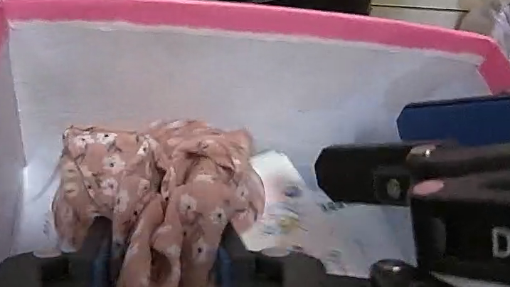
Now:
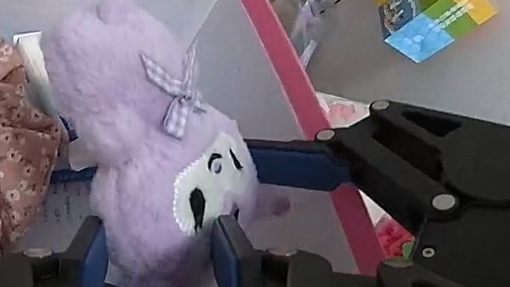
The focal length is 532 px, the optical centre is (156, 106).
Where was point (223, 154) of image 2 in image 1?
out of view
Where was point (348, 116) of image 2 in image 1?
out of view
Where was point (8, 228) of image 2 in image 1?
out of view
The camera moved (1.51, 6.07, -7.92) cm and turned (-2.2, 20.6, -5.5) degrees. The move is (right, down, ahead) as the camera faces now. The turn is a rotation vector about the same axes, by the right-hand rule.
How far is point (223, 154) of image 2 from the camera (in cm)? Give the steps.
Same point in image 1: out of view, so can't triangulate
Estimated depth ≈ 17.1 cm
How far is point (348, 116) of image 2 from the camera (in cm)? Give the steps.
Same point in image 1: out of view, so can't triangulate
Estimated depth ≈ 44.8 cm
